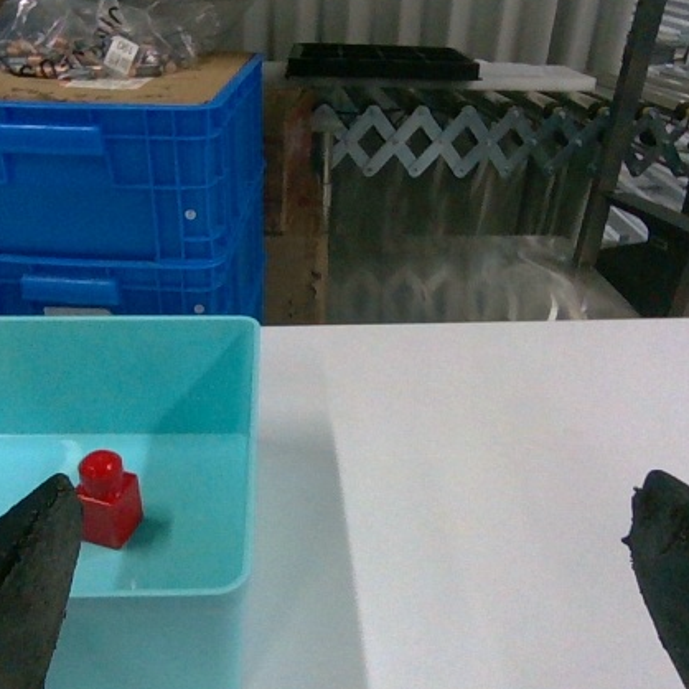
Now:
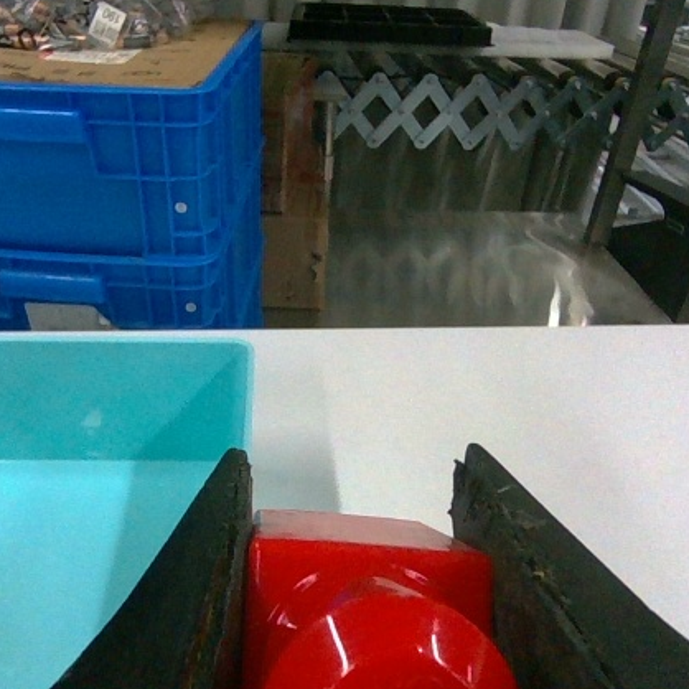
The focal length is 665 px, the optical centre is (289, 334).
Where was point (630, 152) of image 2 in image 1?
[612, 175]
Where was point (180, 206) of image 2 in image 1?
[189, 213]
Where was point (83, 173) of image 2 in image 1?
[101, 184]
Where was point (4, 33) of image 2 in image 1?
[27, 64]
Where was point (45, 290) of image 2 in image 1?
[63, 294]
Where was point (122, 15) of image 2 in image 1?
[135, 47]
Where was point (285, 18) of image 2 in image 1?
[284, 58]
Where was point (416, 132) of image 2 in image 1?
[409, 161]
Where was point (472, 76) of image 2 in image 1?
[461, 108]
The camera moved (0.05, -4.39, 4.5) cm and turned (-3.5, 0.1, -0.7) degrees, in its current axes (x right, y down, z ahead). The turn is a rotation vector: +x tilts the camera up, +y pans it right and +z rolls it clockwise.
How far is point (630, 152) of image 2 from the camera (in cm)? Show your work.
Same point in image 1: (612, 175)
Lens distortion: small
Corrected for the turn = (612, 175) rotated by (3.5, -0.1, 0.7) degrees = (618, 136)
Parallax in y = 136 - 152 = -16 px
Pixels from centre = 136 - 334 = -198 px
Depth = (focal length · move down - pixels from centre · move ahead) / parallax = (665 · (-4.39) - (-198) · 4.5) / (-16) = (-2919.35 - (-891)) / (-16) = -2028.35 / (-16) = 126.8 cm
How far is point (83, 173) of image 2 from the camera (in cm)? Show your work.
Same point in image 1: (101, 184)
Lens distortion: small
Corrected for the turn = (101, 184) rotated by (3.5, -0.1, 0.7) degrees = (99, 138)
Parallax in y = 138 - 173 = -35 px
Pixels from centre = 138 - 334 = -196 px
Depth = (focal length · move down - pixels from centre · move ahead) / parallax = (665 · (-4.39) - (-196) · 4.5) / (-35) = (-2919.35 - (-882)) / (-35) = -2037.35 / (-35) = 58.2 cm
